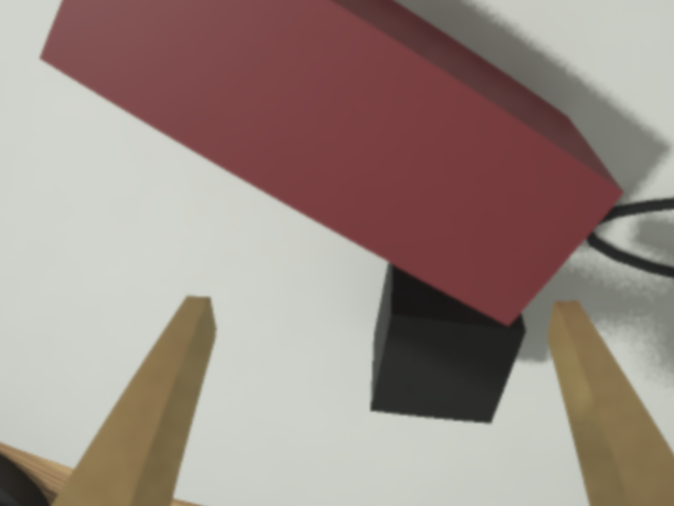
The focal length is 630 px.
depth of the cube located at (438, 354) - 0.169 metres.
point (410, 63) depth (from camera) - 0.115 metres.
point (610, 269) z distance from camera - 0.193 metres.
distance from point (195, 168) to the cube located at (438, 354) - 0.090 metres.
